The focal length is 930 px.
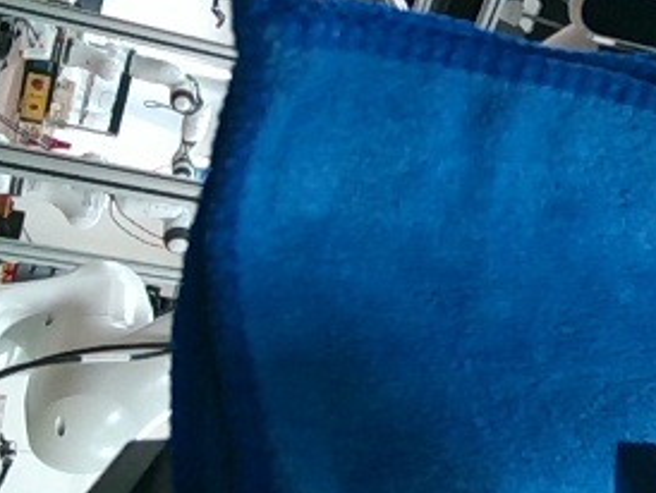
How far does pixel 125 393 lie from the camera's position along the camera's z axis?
2.713 feet

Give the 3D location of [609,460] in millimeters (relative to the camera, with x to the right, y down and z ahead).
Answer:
(49, 37, 159)

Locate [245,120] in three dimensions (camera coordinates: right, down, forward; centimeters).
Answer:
(-1.2, -1.8, 13.7)

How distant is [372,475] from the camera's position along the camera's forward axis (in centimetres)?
14.9

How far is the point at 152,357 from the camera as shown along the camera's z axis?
843 mm

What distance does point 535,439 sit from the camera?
0.519ft

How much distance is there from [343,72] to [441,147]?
2.0 cm

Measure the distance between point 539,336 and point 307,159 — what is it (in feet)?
0.17

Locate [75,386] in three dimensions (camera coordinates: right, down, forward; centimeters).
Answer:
(-20.8, 11.5, 82.5)

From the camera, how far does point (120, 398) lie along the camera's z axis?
32.54 inches

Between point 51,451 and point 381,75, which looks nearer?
point 381,75

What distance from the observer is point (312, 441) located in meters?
0.15

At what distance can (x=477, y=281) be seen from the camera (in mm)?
153

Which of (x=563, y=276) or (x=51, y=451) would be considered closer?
(x=563, y=276)

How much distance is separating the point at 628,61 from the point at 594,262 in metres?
0.04

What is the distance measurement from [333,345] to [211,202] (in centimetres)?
3.0

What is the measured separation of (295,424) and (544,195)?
54 mm

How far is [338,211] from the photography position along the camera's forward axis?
14.5 centimetres

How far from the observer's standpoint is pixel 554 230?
0.505ft
